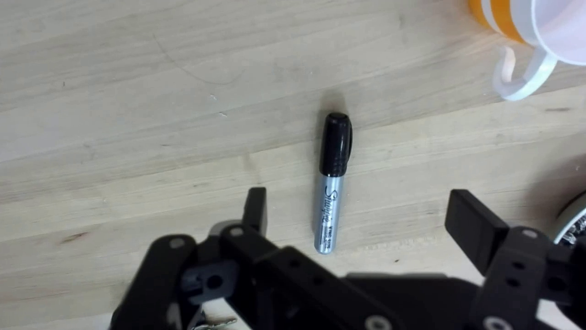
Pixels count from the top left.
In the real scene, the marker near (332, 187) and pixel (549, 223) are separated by 21.5 centimetres, point to point.
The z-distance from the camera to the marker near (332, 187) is 28.6 centimetres.
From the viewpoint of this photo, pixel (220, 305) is 39.3 centimetres away.
